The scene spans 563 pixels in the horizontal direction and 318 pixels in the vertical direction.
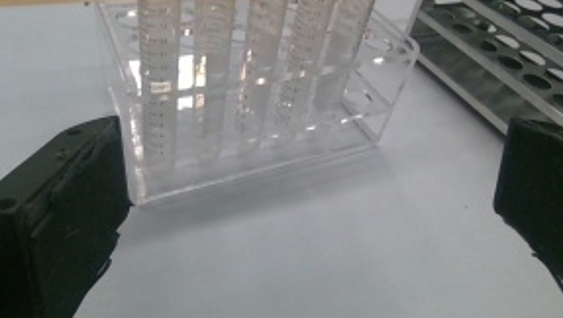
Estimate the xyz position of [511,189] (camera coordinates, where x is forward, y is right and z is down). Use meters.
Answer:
(0.097, 0.051, 0.007)

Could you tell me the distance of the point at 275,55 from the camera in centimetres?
19.4

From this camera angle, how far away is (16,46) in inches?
11.36

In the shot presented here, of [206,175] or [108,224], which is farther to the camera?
[206,175]

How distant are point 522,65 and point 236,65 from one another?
0.21 m

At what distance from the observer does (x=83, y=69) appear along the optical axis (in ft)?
0.93

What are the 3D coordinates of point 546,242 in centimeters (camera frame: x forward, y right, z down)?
(8.8, 5.3, 1.7)

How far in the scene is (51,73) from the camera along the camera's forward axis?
0.898 feet

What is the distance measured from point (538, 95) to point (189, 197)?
222 mm

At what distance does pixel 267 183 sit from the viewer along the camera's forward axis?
240mm

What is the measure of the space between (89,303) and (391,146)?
0.20 metres

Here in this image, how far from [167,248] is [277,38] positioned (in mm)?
109

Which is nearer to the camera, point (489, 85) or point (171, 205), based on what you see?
point (171, 205)

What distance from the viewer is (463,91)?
12.54 inches

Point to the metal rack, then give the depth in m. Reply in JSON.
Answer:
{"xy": [538, 32], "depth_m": 0.265}

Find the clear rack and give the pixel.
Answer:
(263, 120)

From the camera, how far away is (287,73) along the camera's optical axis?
20.5 centimetres

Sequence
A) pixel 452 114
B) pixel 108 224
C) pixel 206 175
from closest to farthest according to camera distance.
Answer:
1. pixel 108 224
2. pixel 206 175
3. pixel 452 114

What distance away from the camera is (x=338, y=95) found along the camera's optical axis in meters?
0.23

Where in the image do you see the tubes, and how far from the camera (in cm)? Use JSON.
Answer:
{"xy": [214, 50], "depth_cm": 17.7}
